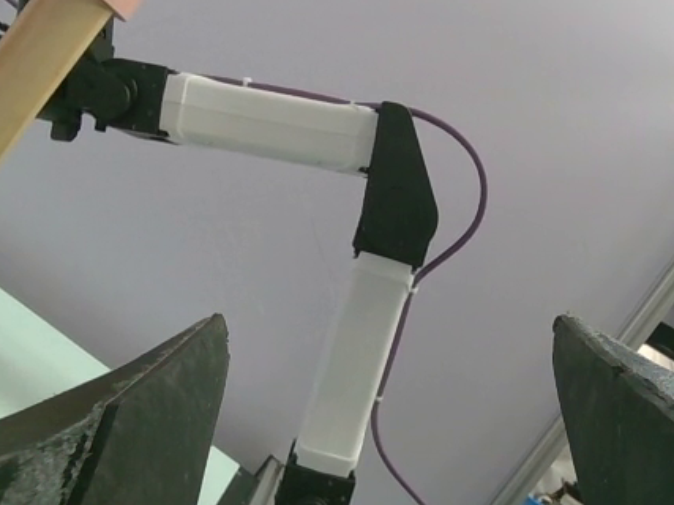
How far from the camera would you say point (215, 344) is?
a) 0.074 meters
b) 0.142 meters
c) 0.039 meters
b) 0.142 meters
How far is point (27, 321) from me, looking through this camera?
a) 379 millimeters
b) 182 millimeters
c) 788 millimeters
c) 788 millimeters
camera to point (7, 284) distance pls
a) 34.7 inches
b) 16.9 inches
a) 34.7 inches
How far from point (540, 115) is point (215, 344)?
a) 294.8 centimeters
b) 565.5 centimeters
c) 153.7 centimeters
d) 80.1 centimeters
d) 80.1 centimeters
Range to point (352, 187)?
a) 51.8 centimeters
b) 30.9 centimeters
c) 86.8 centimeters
c) 86.8 centimeters
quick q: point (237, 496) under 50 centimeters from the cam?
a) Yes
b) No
b) No
